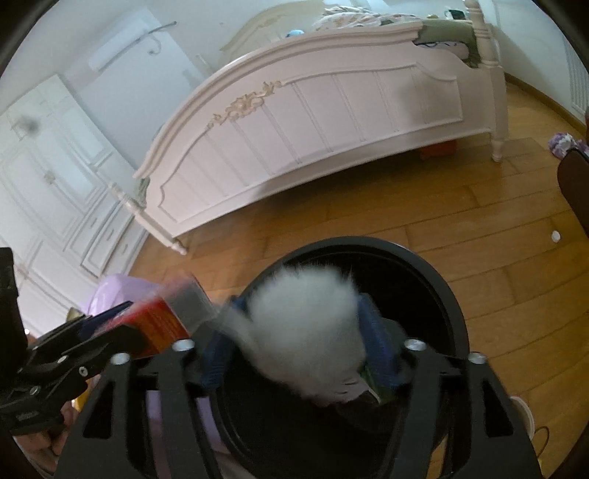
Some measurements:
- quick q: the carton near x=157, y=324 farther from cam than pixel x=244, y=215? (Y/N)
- N
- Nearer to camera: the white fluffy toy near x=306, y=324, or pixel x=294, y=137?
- the white fluffy toy near x=306, y=324
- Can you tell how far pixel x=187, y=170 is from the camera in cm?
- 91.2 cm
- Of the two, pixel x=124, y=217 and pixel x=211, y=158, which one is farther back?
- pixel x=124, y=217
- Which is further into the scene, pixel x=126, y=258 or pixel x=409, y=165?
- pixel x=126, y=258
